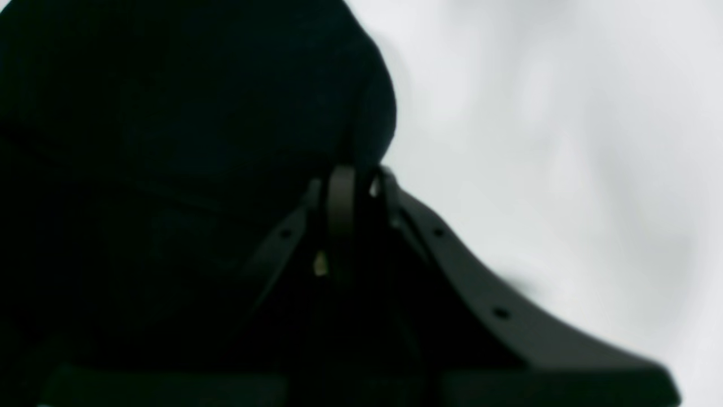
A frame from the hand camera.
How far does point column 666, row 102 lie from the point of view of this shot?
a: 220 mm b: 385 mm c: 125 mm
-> c
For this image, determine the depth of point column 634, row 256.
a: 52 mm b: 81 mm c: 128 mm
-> c
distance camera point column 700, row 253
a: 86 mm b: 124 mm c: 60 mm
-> b
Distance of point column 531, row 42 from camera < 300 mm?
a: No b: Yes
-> b
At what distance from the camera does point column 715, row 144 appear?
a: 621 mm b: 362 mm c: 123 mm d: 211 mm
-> c
